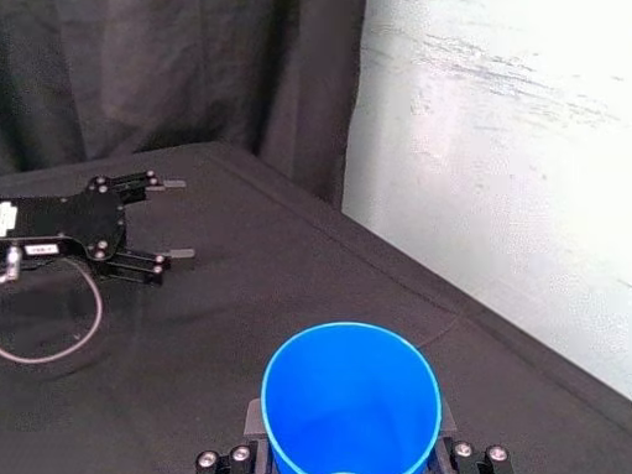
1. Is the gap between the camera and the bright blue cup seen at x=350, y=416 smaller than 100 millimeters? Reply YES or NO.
NO.
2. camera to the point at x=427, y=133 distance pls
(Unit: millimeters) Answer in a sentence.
The camera is separated from the point at x=427, y=133 by 855 millimeters.
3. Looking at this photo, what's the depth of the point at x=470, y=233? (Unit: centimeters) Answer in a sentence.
The distance from the camera to the point at x=470, y=233 is 82.9 centimeters.
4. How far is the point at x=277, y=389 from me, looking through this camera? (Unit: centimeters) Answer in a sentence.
The point at x=277, y=389 lies at roughly 17.2 centimeters from the camera.
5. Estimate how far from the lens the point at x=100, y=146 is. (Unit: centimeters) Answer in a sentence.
From the lens, the point at x=100, y=146 is about 78.5 centimeters away.
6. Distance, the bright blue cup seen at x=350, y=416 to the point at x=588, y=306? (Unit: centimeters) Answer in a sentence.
The distance of the bright blue cup seen at x=350, y=416 from the point at x=588, y=306 is about 61.5 centimeters.
